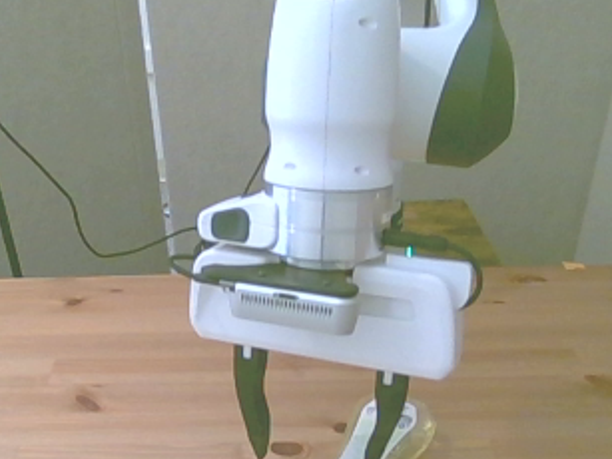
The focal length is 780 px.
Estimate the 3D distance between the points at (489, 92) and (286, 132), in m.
0.151
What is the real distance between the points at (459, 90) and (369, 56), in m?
0.098
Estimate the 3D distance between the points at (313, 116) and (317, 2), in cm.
6.5
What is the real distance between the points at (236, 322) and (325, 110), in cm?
17.3
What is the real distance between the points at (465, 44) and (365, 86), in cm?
11.7
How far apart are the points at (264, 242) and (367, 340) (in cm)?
9.8
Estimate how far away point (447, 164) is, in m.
0.581
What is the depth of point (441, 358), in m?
0.522
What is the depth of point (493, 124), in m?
0.549
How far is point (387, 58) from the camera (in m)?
0.479
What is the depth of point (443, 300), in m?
0.510
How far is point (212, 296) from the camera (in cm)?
58.2
